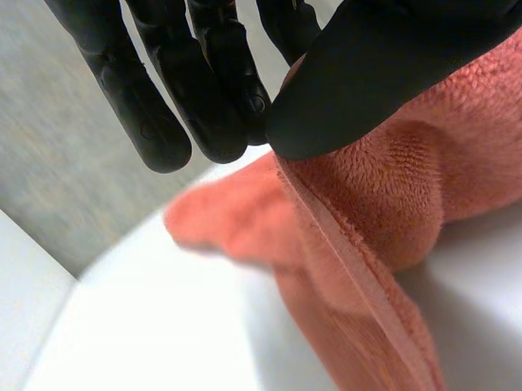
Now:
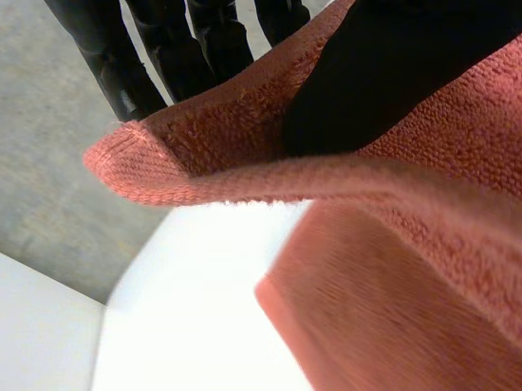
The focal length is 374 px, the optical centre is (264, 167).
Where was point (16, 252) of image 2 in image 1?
[14, 213]
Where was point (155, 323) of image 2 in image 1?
[113, 302]
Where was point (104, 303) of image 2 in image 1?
[76, 277]
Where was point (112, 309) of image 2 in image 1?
[81, 284]
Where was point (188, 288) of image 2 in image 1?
[149, 279]
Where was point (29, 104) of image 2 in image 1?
[62, 89]
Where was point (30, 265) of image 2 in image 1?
[22, 226]
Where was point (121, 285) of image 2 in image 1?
[96, 265]
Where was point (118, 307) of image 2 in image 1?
[87, 282]
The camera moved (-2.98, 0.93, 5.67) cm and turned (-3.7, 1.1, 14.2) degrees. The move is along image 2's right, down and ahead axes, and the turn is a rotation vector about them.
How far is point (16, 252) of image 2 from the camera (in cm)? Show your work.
Same point in image 1: (14, 213)
Lens distortion: small
Without the rotation = (14, 213) rotated by (3.7, -1.1, -14.2) degrees = (22, 250)
Disparity in x = 22 - 16 = 6 px, too small to triangulate
Estimated depth ≈ 50.9 cm
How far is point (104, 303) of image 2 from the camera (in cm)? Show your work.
Same point in image 1: (76, 277)
Lens distortion: small
Without the rotation = (76, 277) rotated by (3.7, -1.1, -14.2) degrees = (101, 295)
Disparity in y = 295 - 303 = -8 px, too small to triangulate
Estimated depth ≈ 55.3 cm
